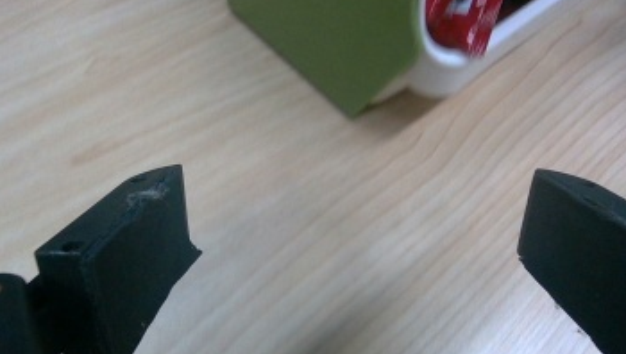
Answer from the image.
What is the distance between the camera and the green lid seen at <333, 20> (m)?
0.167 meters
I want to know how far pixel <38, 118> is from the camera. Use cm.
20.4 centimeters
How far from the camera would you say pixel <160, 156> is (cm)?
19.3 centimeters
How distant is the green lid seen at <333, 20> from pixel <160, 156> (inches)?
4.2 inches
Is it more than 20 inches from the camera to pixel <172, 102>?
nope
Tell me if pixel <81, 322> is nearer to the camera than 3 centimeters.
nope
